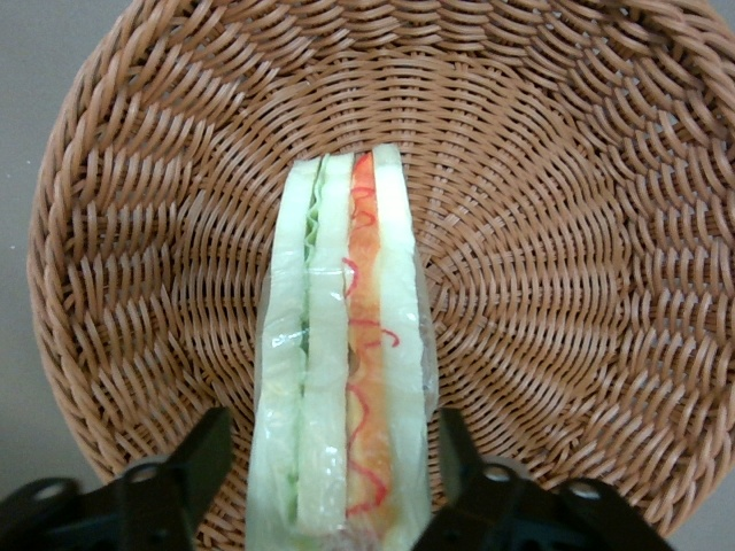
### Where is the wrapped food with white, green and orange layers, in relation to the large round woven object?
The wrapped food is in front of the woven object's inside, between the gripper's jaws.

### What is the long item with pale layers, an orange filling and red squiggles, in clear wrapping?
It looks like a sandwich, or a toy one, in clear plastic wrap.

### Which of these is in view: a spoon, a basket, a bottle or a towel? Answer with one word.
Basket

### What forward advance puts the fingertips level with the basket seen at 574,230? No need to be exact. Tell me briefly.
The basket seen at 574,230 is 0.05 m ahead.

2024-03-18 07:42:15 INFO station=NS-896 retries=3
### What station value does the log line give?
The log line gives the station as NS-896.

